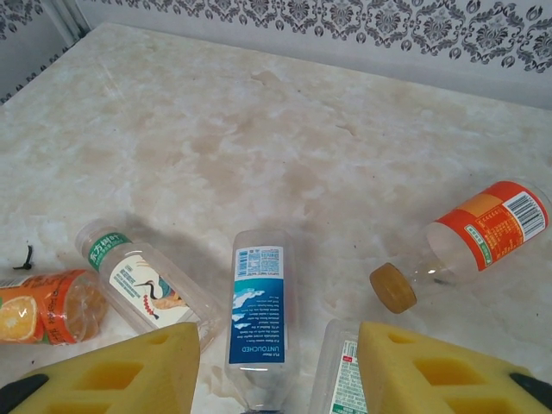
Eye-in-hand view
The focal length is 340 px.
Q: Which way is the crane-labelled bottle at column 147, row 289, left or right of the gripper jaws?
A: left
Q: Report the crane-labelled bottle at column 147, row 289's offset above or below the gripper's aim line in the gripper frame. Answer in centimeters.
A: 10.1 cm down
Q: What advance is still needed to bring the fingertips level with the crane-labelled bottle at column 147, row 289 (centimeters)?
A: 14.7 cm
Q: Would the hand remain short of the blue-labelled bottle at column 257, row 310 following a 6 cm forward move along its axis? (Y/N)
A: Y
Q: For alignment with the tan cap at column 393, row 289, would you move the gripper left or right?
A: right
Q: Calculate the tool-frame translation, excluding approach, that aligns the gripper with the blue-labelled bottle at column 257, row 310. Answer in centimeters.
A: 1.4 cm left and 10.5 cm down
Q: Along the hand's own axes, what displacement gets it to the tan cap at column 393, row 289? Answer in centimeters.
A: 9.4 cm right, 10.2 cm down and 14.7 cm forward
